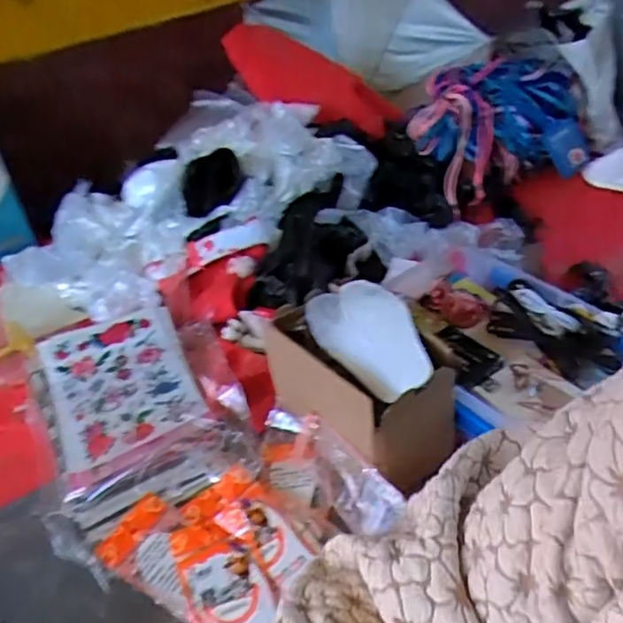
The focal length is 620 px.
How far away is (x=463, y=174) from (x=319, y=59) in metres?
0.417

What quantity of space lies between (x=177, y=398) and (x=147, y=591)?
250 millimetres

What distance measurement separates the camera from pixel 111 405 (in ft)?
2.810

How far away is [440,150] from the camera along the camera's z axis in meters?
1.209

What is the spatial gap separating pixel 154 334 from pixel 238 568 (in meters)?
0.398

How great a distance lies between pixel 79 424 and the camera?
0.830 metres

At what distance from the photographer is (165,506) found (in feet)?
2.407

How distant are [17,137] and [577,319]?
1.172m

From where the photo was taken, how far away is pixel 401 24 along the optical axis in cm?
160.9

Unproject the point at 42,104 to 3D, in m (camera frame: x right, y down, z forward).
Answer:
(-0.571, -0.438, 1.317)

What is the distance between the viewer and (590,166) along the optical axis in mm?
1228

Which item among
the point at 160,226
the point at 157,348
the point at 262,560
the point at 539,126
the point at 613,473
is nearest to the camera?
the point at 613,473

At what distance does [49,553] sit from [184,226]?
1.930 feet

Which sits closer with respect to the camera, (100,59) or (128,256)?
(128,256)

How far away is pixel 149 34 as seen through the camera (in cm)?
128.7

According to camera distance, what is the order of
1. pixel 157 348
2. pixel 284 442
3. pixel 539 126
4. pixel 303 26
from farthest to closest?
1. pixel 303 26
2. pixel 539 126
3. pixel 157 348
4. pixel 284 442

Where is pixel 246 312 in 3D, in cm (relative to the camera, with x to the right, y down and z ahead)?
(-9.9, 0.2, 94.9)

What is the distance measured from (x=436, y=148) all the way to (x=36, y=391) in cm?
83.3

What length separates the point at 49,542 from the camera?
0.720 m

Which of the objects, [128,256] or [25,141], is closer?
[128,256]

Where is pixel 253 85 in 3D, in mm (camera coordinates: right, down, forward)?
(-128, -500, 1372)

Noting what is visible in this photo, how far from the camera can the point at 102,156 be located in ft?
4.652

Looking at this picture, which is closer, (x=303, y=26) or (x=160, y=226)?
(x=160, y=226)
